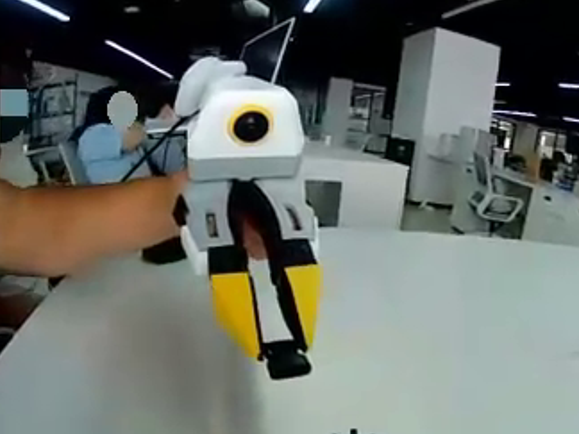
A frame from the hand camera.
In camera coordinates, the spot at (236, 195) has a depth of 0.256 meters.
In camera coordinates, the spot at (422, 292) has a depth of 0.437 meters.
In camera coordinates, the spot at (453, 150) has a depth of 4.092 meters.
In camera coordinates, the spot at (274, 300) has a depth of 0.394 meters.
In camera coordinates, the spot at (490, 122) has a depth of 4.458 meters.
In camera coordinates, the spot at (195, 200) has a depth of 0.247 meters.
